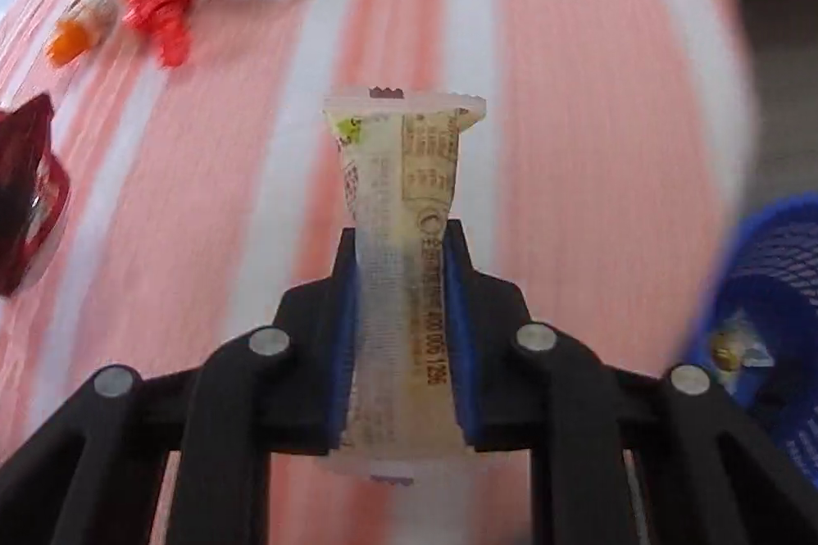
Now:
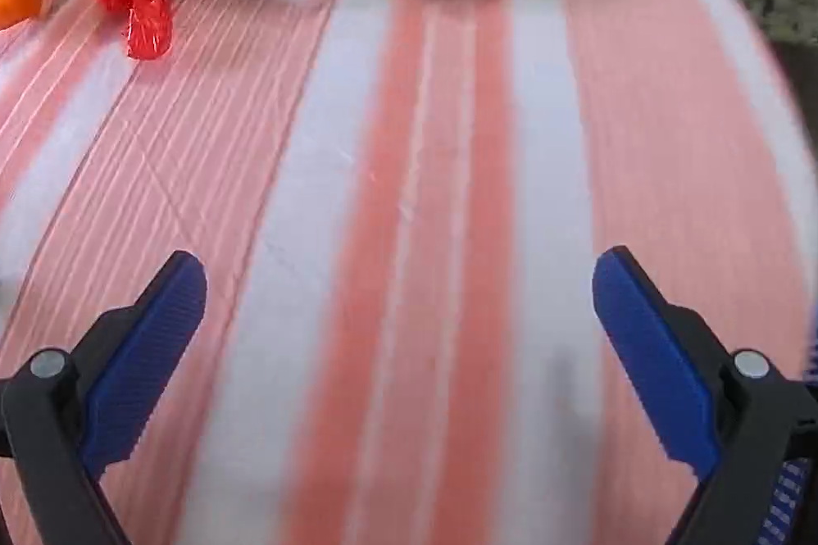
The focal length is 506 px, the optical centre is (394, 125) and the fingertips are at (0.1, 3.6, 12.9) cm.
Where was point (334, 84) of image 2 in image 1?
[306, 62]
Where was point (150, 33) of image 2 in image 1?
[174, 47]
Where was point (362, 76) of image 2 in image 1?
[327, 52]
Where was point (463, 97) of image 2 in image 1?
[403, 53]
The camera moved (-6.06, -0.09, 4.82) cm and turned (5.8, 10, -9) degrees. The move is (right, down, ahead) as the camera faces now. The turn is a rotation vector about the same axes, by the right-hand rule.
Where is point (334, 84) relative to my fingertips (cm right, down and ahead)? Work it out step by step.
Same point in image 1: (306, 62)
Lens distortion: small
With the camera's turn undone = (306, 62) rotated by (-5.8, -10, 9) degrees = (220, 91)
Parallax in x = 220 - 334 = -114 px
Pixels from centre = 220 - 394 = -174 px
Depth = (focal length * move right - pixels from centre * move ahead) / parallax = (506 * (-6.06) - (-174) * 4.82) / (-114) = (-3066.36 - (-838.68)) / (-114) = -2227.68 / (-114) = 19.5 cm
Right of the camera = (x - centre x) * depth / focal length = (334 - 394) * 19.5 / 506 = -2.3 cm
Down from the camera = (y - centre y) * depth / focal length = (84 - 125) * 19.5 / 506 = -1.6 cm
Offset = (right, down, depth) - fingertips = (-2.3, -1.6, 19.5) - (0.1, 3.6, 12.9) = (-2.4, -5.2, 6.6) cm
Would closing now pinch that exact spot? no
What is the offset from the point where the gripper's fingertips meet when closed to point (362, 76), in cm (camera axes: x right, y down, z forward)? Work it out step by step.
Same point in image 1: (327, 52)
Lens distortion: small
With the camera's turn undone = (327, 52) rotated by (-5.8, -10, 9) degrees = (244, 85)
Parallax in x = 244 - 362 = -118 px
Pixels from centre = 244 - 394 = -150 px
Depth = (focal length * move right - pixels from centre * move ahead) / parallax = (506 * (-6.06) - (-150) * 4.82) / (-118) = (-3066.36 - (-723)) / (-118) = -2343.36 / (-118) = 19.9 cm
Right of the camera = (x - centre x) * depth / focal length = (362 - 394) * 19.9 / 506 = -1.3 cm
Down from the camera = (y - centre y) * depth / focal length = (76 - 125) * 19.9 / 506 = -1.9 cm
Offset = (right, down, depth) - fingertips = (-1.3, -1.9, 19.9) - (0.1, 3.6, 12.9) = (-1.4, -5.5, 7.0) cm
Would closing now pinch that exact spot? no
